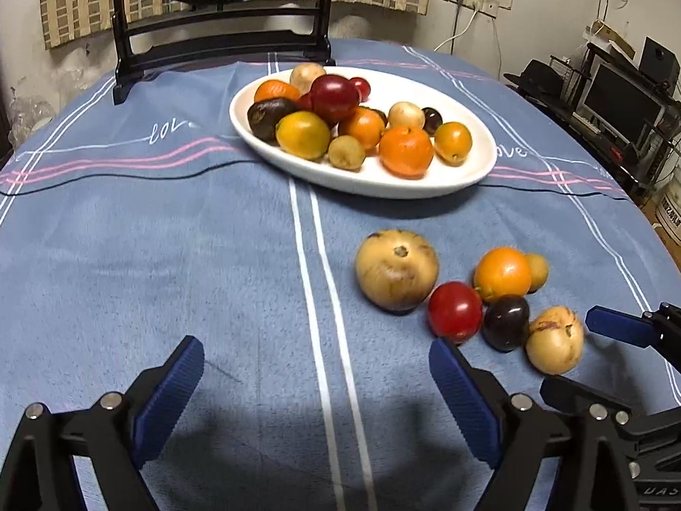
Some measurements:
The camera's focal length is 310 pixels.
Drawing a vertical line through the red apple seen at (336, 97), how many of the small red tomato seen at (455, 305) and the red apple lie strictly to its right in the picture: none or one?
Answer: one
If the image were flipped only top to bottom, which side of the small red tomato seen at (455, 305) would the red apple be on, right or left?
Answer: left
